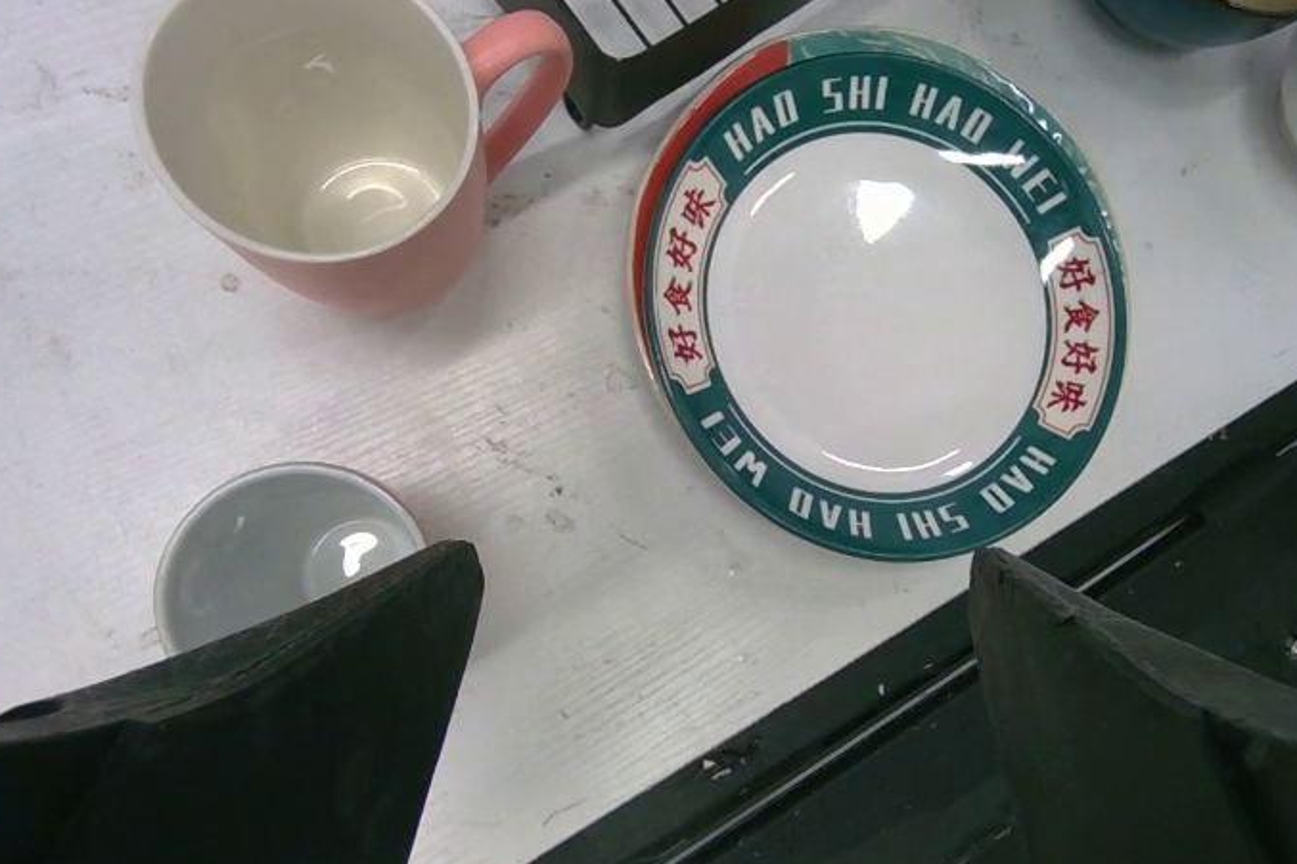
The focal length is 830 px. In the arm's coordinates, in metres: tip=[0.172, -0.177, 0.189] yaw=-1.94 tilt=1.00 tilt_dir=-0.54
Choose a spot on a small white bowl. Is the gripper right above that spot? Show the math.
Small white bowl: pixel (250, 560)
Going straight down, the gripper lands at: (619, 549)
Gap right in the image: about -0.116 m
Gap up in the image: about -0.004 m
Image right, in the arm's axes = (cos(yaw), sin(yaw)) = (cos(-1.94), sin(-1.94)) = (-0.361, -0.933)
Image up, in the arm's axes = (-sin(yaw), cos(yaw)) = (0.933, -0.361)
Move = gap right * image right + gap up * image up = -0.116 * (-0.361, -0.933) + (-0.004) * (0.933, -0.361) = (0.038, 0.110) m
New position = tip + move = (0.172, -0.177) + (0.038, 0.110) = (0.210, -0.067) m
Distance to move = sqrt(0.038^2 + 0.110^2) = 0.116 m
Lined up (within 0.02 m)? 0.116 >= 0.02, so no
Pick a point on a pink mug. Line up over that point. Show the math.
Pink mug: pixel (305, 92)
Going straight down, the gripper lands at: (619, 549)
Gap right in the image: about -0.105 m
Gap up in the image: about 0.137 m
Image right, in the arm's axes = (cos(yaw), sin(yaw)) = (cos(-1.94), sin(-1.94)) = (-0.361, -0.933)
Image up, in the arm's axes = (-sin(yaw), cos(yaw)) = (0.933, -0.361)
Move = gap right * image right + gap up * image up = -0.105 * (-0.361, -0.933) + 0.137 * (0.933, -0.361) = (0.166, 0.049) m
New position = tip + move = (0.172, -0.177) + (0.166, 0.049) = (0.338, -0.128) m
Distance to move = sqrt(0.166^2 + 0.049^2) = 0.173 m
Lined up before moving (within 0.02 m)? 0.173 >= 0.02, so no
